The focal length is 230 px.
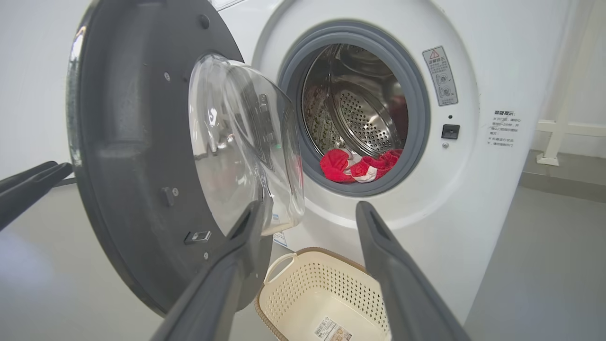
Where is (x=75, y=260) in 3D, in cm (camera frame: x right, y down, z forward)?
(-83.8, 34.6, 82.8)

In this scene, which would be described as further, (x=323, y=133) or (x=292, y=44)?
(x=323, y=133)

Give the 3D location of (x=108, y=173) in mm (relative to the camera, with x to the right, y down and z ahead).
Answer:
(-124, 4, 146)

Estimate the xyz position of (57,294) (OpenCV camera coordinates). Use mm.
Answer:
(-774, 404, 690)

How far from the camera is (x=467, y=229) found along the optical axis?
0.35m

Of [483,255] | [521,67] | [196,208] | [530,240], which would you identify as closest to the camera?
[196,208]

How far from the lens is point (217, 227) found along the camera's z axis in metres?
0.23

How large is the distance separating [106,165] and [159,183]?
0.110 feet

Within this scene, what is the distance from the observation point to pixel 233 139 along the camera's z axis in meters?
0.25

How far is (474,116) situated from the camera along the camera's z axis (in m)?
0.30

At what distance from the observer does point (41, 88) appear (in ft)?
3.69

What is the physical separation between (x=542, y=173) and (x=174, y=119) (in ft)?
3.72

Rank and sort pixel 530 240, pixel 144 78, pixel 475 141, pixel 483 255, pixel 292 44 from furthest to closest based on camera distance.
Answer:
pixel 530 240 > pixel 292 44 > pixel 483 255 > pixel 475 141 > pixel 144 78

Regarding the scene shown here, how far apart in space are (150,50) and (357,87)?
0.64 m

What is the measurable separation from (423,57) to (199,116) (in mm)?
295

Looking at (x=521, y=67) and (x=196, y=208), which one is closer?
(x=196, y=208)

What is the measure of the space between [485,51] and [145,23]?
343 mm

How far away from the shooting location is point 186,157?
7.85 inches

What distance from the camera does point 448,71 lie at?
298mm

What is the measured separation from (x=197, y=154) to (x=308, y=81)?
1.314ft

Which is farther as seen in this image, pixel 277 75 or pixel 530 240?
pixel 530 240

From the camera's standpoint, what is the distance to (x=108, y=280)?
28.61 inches

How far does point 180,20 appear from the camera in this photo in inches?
8.83
